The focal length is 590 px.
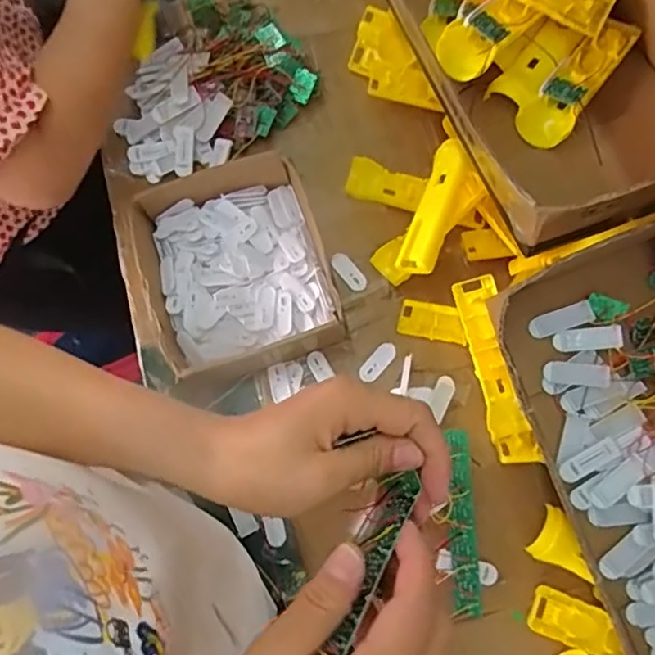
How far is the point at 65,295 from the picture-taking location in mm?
733

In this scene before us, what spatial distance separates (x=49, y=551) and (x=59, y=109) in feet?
1.476

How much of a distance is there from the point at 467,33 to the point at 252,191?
27.5 cm

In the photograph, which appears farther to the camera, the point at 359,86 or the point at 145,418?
the point at 359,86

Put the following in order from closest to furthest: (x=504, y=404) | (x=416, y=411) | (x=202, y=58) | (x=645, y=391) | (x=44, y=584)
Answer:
(x=44, y=584), (x=416, y=411), (x=645, y=391), (x=504, y=404), (x=202, y=58)

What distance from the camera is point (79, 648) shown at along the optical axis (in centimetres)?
20.8

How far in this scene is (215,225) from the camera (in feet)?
2.161

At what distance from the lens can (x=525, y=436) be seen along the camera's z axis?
1.975 feet

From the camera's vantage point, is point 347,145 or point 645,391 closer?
point 645,391

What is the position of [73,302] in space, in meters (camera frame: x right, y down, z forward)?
(-0.316, -0.031, 0.735)

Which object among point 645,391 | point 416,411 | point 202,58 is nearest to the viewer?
point 416,411

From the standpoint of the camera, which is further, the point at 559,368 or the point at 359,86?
the point at 359,86

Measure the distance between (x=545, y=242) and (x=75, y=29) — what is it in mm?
464

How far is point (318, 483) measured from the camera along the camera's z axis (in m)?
0.287

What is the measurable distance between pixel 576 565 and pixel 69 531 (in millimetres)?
480

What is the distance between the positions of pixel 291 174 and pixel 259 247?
0.286 feet

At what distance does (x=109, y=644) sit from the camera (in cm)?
22.2

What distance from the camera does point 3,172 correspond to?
1.787ft

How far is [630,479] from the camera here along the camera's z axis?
0.525 meters

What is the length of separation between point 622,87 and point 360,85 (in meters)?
0.293

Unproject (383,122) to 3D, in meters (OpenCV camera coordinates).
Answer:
(0.068, -0.249, 0.717)

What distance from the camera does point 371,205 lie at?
673mm

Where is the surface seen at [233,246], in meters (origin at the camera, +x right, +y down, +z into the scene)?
(-0.104, -0.090, 0.654)
